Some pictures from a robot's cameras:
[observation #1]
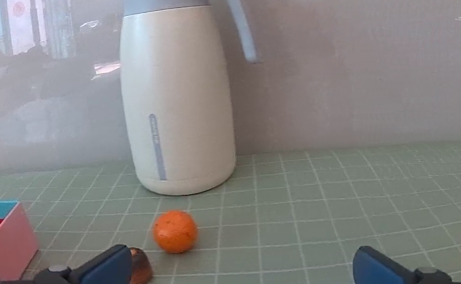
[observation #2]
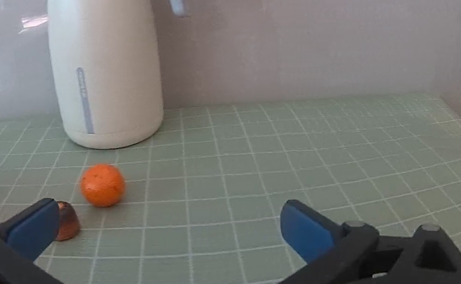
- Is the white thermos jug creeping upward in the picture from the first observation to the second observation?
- Yes
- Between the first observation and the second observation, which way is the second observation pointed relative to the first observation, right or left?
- Right
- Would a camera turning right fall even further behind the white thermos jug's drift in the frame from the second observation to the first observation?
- No
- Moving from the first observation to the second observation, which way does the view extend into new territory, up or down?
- Down
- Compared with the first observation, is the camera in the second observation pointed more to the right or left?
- Right
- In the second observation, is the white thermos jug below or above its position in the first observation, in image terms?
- Above
